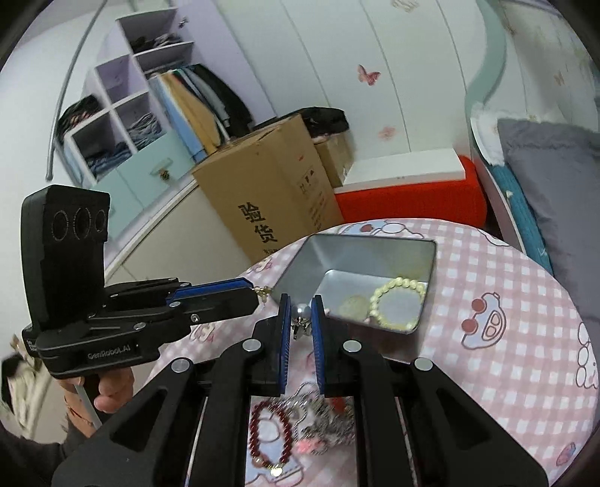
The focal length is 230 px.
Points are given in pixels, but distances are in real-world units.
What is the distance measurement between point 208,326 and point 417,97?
1.309 meters

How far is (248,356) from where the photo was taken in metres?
0.072

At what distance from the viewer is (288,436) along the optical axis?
6.27 inches

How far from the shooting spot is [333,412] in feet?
0.542

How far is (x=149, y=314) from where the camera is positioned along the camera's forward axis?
0.315 ft

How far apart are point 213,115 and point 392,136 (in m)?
0.980

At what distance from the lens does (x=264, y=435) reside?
0.166m

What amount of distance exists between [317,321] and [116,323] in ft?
0.332

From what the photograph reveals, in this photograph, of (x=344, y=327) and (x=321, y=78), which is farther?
(x=321, y=78)

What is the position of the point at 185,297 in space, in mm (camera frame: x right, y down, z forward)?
(-66, 31, 121)

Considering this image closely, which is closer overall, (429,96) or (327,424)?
(327,424)

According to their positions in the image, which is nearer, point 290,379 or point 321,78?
point 290,379

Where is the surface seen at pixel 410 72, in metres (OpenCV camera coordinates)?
(0.559, -0.865, 0.829)

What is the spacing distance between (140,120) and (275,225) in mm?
873

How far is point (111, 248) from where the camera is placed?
71.4 centimetres

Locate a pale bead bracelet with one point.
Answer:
(397, 303)

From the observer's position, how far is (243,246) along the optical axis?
3.845ft

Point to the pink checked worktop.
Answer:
(487,374)

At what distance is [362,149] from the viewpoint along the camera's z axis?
4.149 feet
